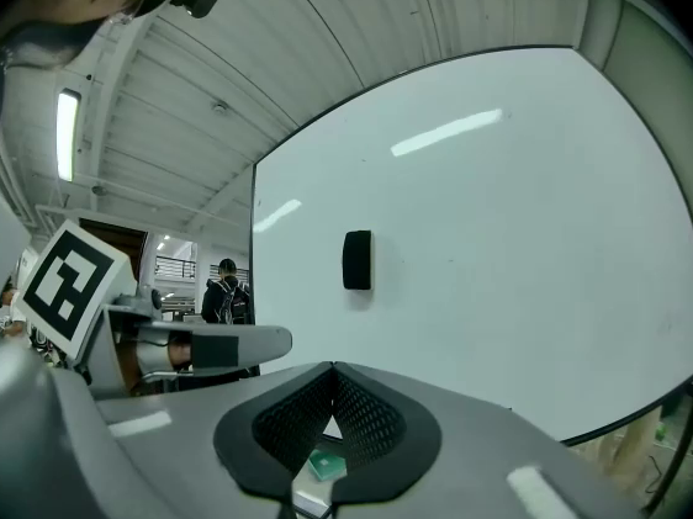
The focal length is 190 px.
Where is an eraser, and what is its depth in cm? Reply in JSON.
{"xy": [355, 261], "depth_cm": 33.2}
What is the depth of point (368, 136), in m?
0.357
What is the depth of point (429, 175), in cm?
28.8
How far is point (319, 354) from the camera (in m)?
0.375
